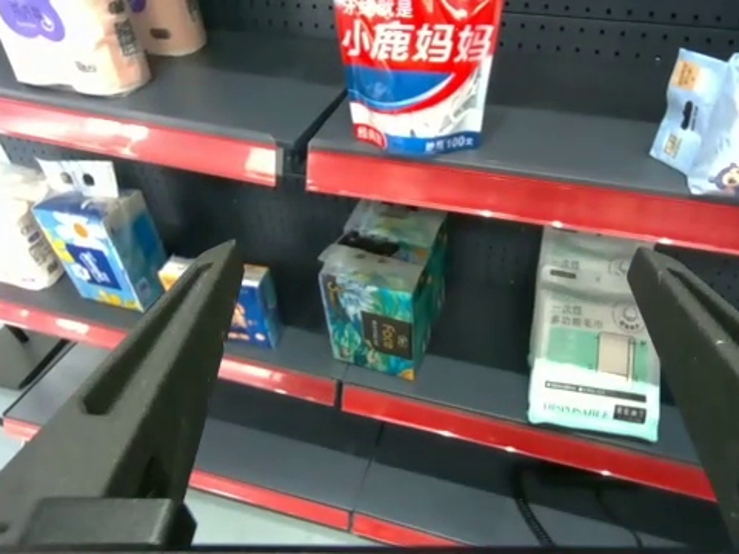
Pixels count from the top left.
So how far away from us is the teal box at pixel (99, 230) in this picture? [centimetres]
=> 72.5 cm
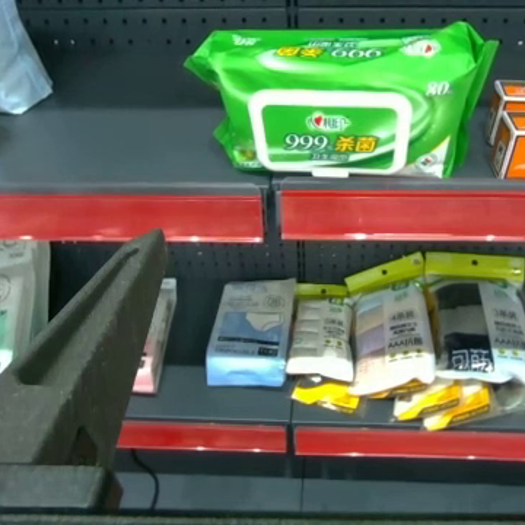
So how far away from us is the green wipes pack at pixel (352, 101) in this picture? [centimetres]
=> 32.5 cm
